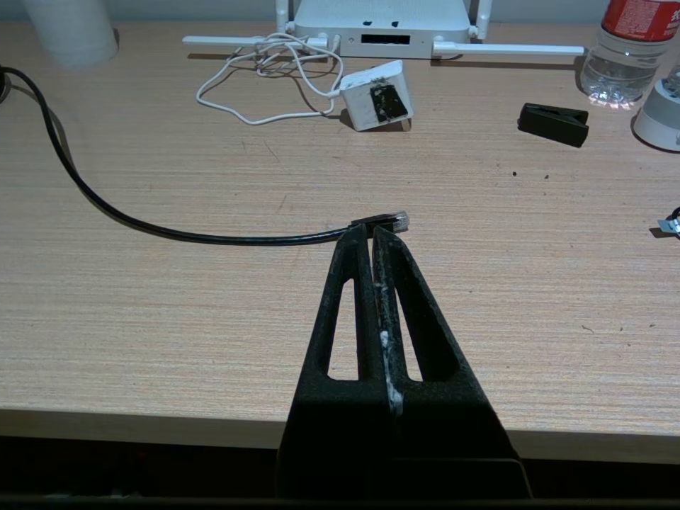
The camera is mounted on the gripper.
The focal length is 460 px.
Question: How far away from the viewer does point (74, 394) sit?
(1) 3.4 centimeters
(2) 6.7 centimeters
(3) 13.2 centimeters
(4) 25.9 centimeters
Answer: (4)

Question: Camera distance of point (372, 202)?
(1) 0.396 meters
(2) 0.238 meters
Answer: (1)

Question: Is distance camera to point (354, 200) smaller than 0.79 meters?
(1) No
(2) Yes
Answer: (2)

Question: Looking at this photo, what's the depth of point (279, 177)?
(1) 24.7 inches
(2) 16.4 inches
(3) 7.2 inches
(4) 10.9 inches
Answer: (2)

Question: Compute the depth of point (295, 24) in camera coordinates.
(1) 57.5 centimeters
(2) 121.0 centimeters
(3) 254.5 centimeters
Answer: (1)

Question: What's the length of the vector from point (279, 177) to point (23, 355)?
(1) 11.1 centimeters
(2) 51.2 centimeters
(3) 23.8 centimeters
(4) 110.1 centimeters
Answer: (3)

